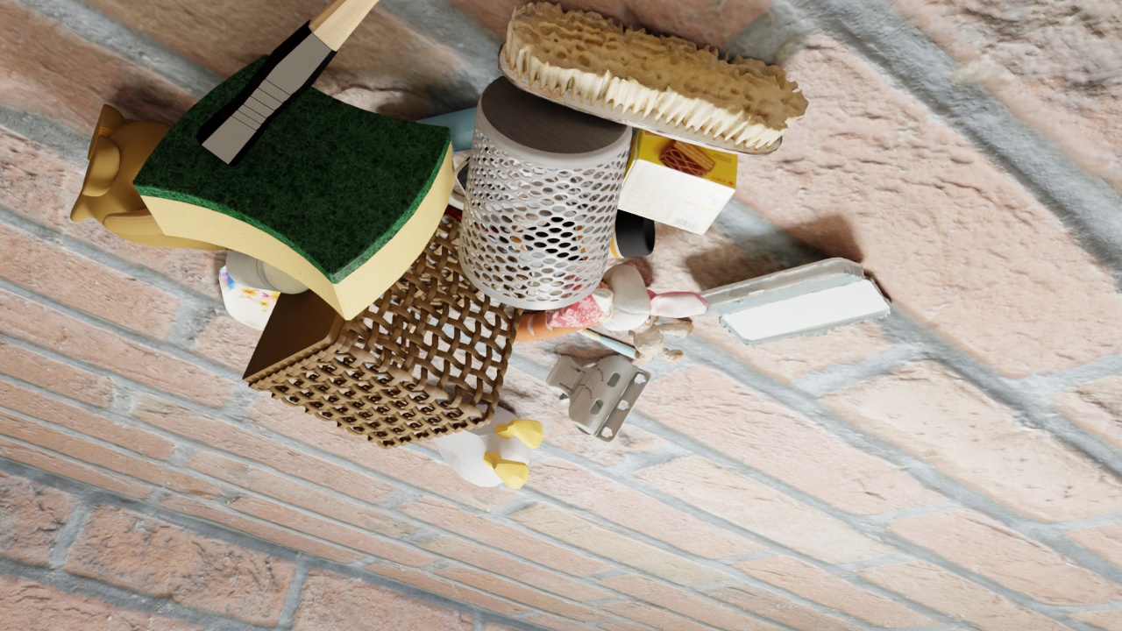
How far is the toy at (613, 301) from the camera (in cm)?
95.2
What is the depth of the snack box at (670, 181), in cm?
82.1
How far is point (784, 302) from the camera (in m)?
0.959
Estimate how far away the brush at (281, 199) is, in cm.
77.7
